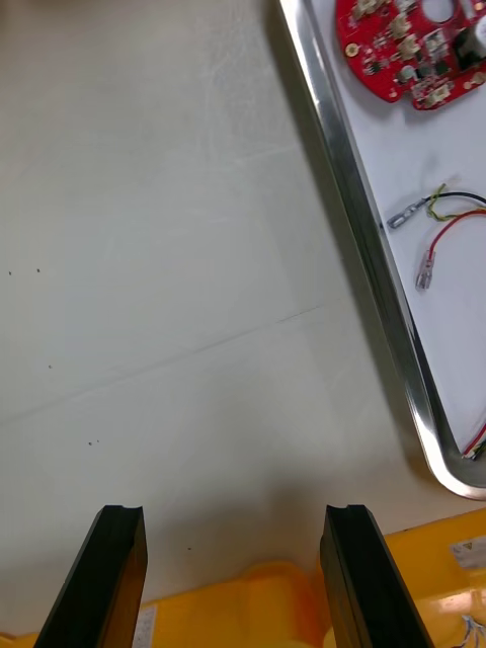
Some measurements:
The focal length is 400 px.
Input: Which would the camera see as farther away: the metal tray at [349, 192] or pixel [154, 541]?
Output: pixel [154, 541]
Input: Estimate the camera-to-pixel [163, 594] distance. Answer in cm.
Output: around 31.1 centimeters
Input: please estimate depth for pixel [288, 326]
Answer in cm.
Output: around 25.4 centimeters
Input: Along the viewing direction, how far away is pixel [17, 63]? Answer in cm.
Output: around 22.5 centimeters
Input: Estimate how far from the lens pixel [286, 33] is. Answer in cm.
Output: around 21.5 centimeters
